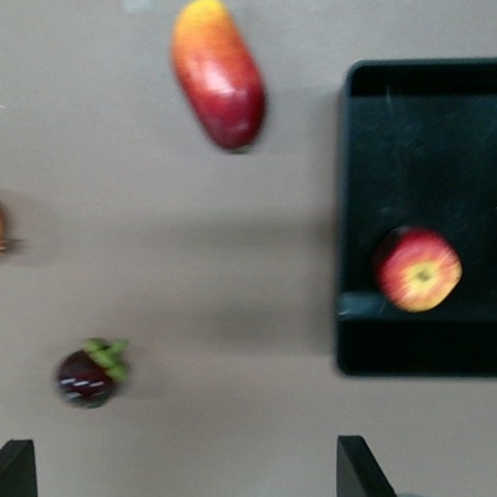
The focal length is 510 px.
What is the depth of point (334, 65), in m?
0.440
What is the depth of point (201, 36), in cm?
39.7
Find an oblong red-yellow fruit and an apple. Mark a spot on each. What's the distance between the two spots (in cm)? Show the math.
Oblong red-yellow fruit: at (215, 69), depth ≈ 39.8 cm
Apple: at (418, 269), depth ≈ 41.8 cm
Difference in the image plane ≈ 22.9 cm
Depth difference = 41.8 - 39.8 = 2.0 cm
Distance = √(difference in the image plane² + depth difference²) = √(22.9² + 2.0²) = 23.0 cm
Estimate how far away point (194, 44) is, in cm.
39.8
